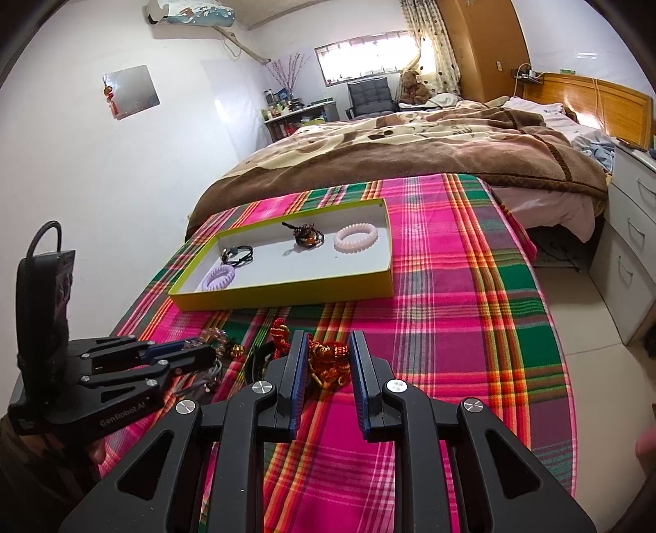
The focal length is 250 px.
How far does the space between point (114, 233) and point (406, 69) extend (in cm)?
294.2

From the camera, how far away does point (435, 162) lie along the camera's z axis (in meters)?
0.658

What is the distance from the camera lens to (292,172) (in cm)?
83.4

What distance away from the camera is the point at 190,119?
4.876 ft

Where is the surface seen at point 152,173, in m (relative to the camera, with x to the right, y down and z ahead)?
(-1.133, -0.666, 1.266)

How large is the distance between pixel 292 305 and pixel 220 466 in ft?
0.692

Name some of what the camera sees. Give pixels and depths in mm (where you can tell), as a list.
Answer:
- curtained window (361, 57)
- tall wooden wardrobe (487, 49)
- wall-mounted air conditioner (189, 10)
- teddy bear (414, 88): 1957 mm
- grey chair (369, 98): 2201 mm
- bed (410, 151): 748 mm

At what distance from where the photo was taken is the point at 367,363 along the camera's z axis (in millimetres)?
90

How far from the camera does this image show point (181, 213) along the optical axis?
5.032ft

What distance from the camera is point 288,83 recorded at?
2.353 metres

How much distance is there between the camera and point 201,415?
6.2cm

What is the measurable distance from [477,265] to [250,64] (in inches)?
125.52

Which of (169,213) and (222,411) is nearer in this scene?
(222,411)

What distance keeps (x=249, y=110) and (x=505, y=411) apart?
9.386ft

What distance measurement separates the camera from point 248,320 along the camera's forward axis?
0.843 ft

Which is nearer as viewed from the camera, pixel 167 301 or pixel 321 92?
pixel 167 301

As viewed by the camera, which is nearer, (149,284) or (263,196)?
(149,284)

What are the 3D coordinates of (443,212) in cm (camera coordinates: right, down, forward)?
(15.9, -8.6, 31.0)
